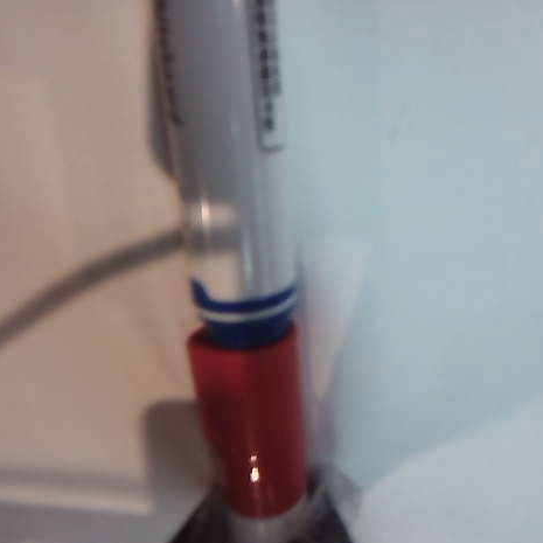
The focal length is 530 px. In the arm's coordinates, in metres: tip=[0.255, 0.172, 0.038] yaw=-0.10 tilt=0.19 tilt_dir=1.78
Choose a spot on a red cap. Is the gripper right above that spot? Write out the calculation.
Red cap: pixel (246, 388)
Going straight down, the gripper lands at: (272, 485)
Gap right in the picture: about -0.002 m
Gap up in the picture: about 0.027 m
Picture right, in the arm's axes = (cos(yaw), sin(yaw)) = (cos(-0.10), sin(-0.10)) = (0.995, -0.100)
Picture up, in the arm's axes = (-sin(yaw), cos(yaw)) = (0.100, 0.995)
Move = gap right * picture right + gap up * picture up = -0.002 * (0.995, -0.100) + 0.027 * (0.100, 0.995) = (0.001, 0.027) m
Goal = tip + move = (0.255, 0.172) + (0.001, 0.027) = (0.256, 0.199) m
Length of the move = sqrt(0.001^2 + 0.027^2) = 0.027 m
Lined up (within 0.02 m)? 0.027 >= 0.02, so no
